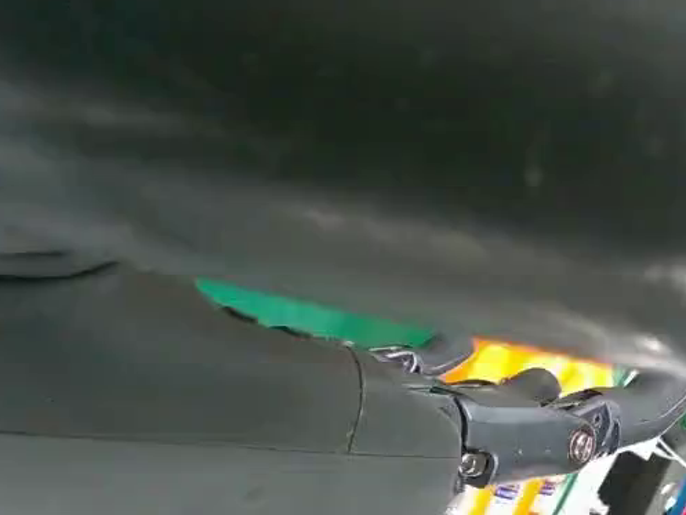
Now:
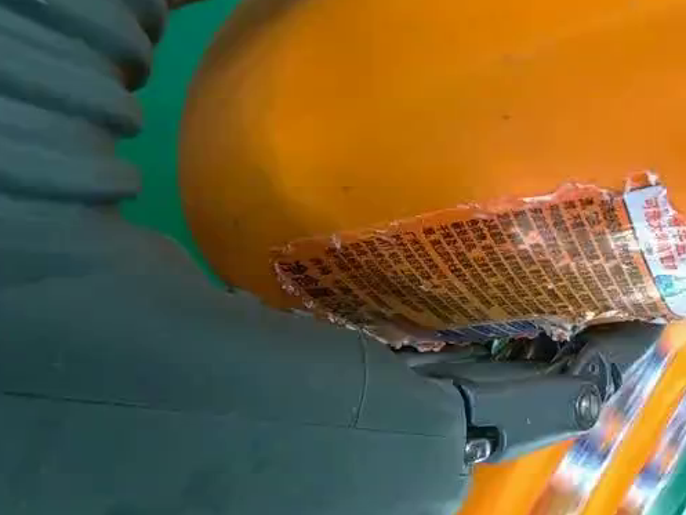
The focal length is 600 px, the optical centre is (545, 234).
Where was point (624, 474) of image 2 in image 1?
[529, 490]
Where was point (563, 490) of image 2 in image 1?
out of view
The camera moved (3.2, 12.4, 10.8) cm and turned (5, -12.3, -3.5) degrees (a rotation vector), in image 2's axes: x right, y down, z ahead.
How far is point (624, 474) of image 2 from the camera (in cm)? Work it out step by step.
Same point in image 1: (529, 490)
Lens distortion: small
Corrected for the turn = (529, 490) rotated by (-5, 12.3, 3.5) degrees = (643, 562)
Parallax in y = 562 - 474 = 88 px
Pixels from centre = 562 - 234 = 328 px
Depth = (focal length × move down - pixels from centre × move ahead) / parallax = (600 × 12.4 - 328 × 10.8) / 88 = (7440 - 3542.4) / 88 = 3897.6 / 88 = 44.3 cm
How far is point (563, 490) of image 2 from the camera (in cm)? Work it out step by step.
Same point in image 1: out of view, so can't triangulate
Depth ≈ 35.6 cm
